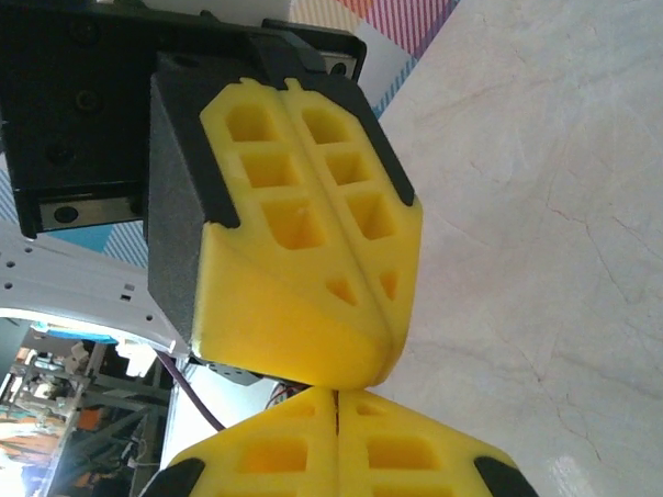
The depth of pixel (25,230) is 0.118 meters.
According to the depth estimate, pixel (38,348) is 3.471 meters from the camera.
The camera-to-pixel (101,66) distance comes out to 0.092 meters.
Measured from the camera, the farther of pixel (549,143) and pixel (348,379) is pixel (549,143).
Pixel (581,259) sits 0.267 meters from the camera.
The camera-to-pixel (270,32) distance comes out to 0.110 meters.
